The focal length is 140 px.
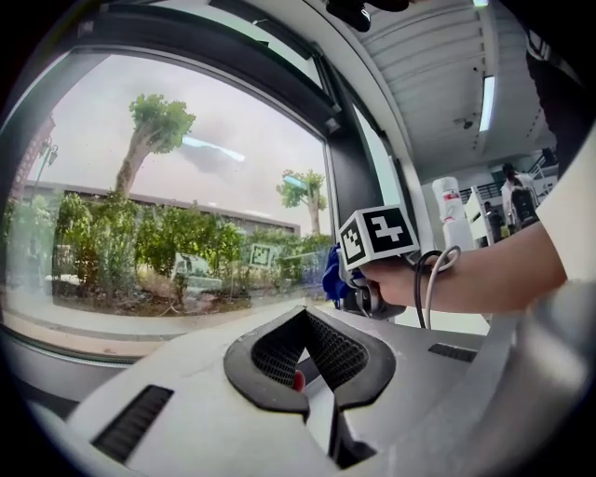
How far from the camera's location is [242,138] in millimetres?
253

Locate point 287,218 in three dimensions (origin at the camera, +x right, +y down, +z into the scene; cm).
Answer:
(-3.8, -4.0, 31.2)

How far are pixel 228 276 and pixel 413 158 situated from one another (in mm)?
4162

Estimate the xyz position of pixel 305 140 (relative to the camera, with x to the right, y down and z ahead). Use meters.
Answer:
(0.006, -0.315, 0.409)

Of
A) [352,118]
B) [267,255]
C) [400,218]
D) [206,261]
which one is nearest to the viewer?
[400,218]

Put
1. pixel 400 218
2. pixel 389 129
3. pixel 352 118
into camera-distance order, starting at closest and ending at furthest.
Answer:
pixel 400 218 → pixel 352 118 → pixel 389 129

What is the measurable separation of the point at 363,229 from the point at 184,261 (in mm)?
243

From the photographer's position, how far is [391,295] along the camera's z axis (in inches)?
6.71

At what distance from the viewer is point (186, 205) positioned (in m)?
0.174

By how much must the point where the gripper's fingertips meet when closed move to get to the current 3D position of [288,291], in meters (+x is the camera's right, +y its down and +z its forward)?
(-0.042, 0.065, 0.180)

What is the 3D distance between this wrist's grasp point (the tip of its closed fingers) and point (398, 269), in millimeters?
120

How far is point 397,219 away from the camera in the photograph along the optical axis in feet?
0.487

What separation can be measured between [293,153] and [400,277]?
381 mm

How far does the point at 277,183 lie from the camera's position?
30.5cm

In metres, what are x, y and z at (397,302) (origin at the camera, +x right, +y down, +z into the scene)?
(0.132, 0.094, 0.168)

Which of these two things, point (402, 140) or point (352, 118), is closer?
point (352, 118)

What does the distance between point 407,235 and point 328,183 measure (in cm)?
34.3

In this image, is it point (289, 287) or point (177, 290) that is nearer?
point (177, 290)

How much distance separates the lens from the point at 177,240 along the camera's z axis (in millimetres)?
159

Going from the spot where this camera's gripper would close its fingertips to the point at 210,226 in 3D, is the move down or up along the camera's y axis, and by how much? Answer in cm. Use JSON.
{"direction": "up", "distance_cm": 6.8}

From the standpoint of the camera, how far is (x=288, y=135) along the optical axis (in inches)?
13.97

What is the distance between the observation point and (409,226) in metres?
0.143

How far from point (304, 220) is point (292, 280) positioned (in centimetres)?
14.7

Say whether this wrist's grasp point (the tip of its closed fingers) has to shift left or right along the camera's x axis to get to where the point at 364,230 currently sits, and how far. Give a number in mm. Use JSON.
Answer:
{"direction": "right", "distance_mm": 60}

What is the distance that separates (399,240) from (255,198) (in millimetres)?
248

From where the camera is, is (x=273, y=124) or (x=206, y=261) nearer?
(x=206, y=261)

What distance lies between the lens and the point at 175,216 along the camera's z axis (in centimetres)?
16.0
